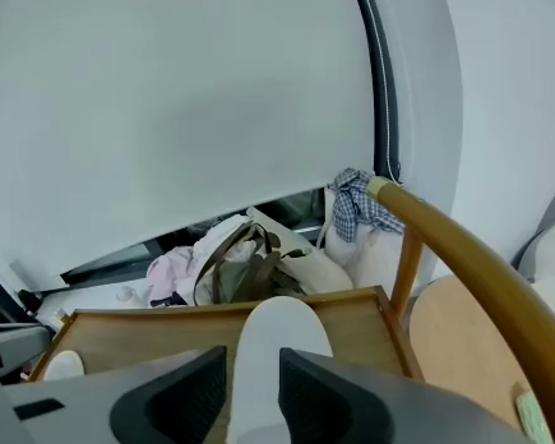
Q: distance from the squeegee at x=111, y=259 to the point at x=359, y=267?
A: Can't see any squeegee.
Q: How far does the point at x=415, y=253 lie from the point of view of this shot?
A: Approx. 159 millimeters.
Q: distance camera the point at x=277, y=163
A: Approx. 584 millimeters.
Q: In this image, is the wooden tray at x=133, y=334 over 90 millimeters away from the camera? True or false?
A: True.
